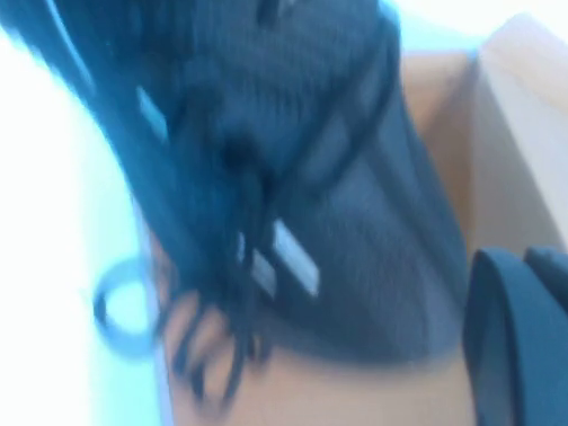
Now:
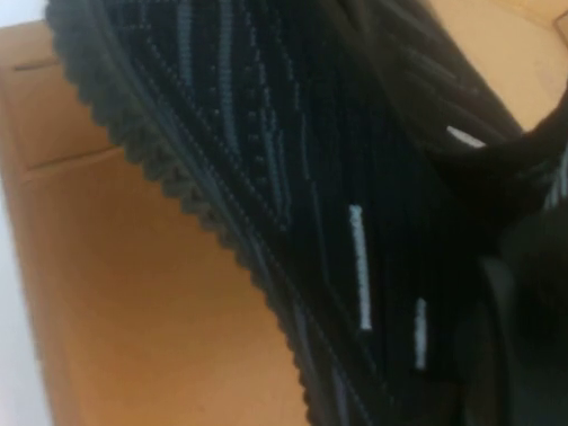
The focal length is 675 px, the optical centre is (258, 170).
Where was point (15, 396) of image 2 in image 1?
[113, 366]
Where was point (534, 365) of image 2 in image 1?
on the gripper
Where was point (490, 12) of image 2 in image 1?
[559, 109]
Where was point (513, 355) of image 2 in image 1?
on the gripper
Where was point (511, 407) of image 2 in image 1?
on the gripper
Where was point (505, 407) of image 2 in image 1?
on the gripper
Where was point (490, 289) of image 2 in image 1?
on the gripper
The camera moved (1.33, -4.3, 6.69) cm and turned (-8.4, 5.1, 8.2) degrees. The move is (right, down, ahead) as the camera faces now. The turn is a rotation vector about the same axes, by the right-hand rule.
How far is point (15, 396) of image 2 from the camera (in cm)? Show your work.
Match in image 1: (113, 366)
Lens distortion: small
Without the rotation = (113, 366) rotated by (8.4, -5.1, -8.2) degrees = (77, 288)
Shift in y = 288 − 396 = -108 px
Pixels from centre = 288 − 170 = 118 px
Depth = (focal length × move down − pixels from centre × move ahead) / shift = (675 × (-4.3) − 118 × 6.69) / (-108) = (-2902.5 − 789.42) / (-108) = -3691.92 / (-108) = 34.2 cm
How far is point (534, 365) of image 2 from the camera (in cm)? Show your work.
Match in image 1: it moves with the camera, so can't triangulate
Depth by eye ≈ 8.1 cm
